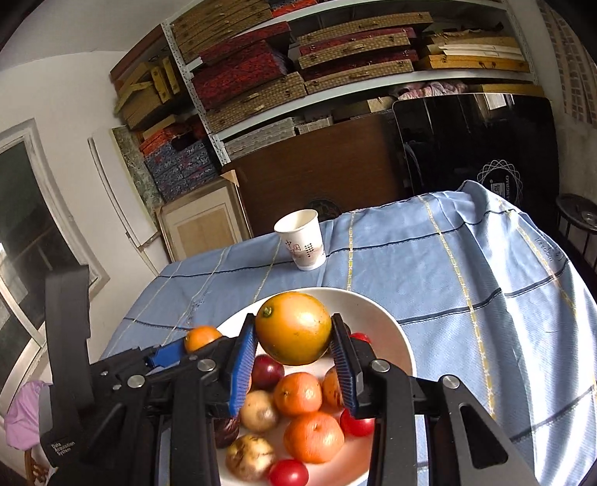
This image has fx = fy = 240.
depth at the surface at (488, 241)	274 mm
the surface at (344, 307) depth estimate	273 mm
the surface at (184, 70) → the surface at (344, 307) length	1427 mm
